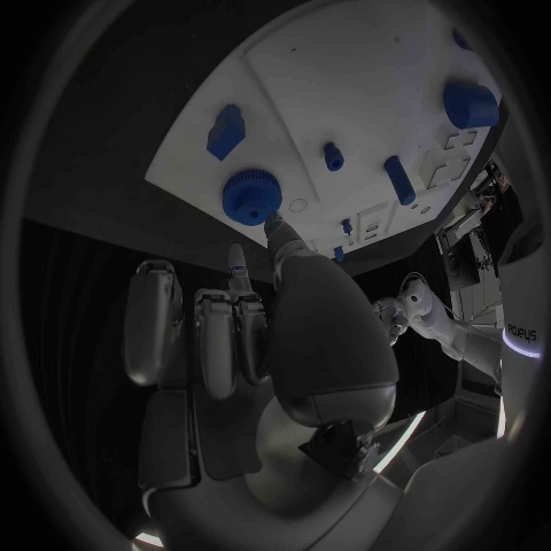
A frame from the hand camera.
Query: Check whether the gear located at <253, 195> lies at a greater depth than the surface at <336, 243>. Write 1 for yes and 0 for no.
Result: 0
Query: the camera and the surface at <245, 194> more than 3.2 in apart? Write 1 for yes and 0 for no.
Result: 1
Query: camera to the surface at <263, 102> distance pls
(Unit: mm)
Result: 78 mm
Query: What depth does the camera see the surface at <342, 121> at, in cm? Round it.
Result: 8 cm
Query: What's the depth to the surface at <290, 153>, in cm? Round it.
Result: 12 cm
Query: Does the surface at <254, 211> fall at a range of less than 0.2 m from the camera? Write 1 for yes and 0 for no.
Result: 1
